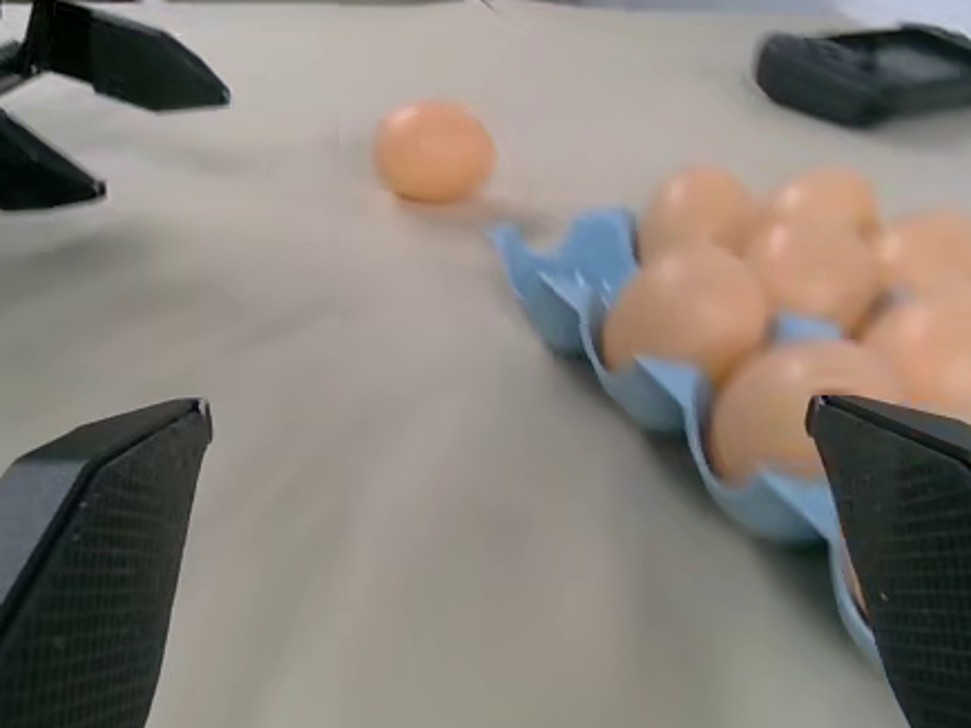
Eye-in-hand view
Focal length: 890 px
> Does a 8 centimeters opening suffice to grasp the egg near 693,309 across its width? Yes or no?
yes
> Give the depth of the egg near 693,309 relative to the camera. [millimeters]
233
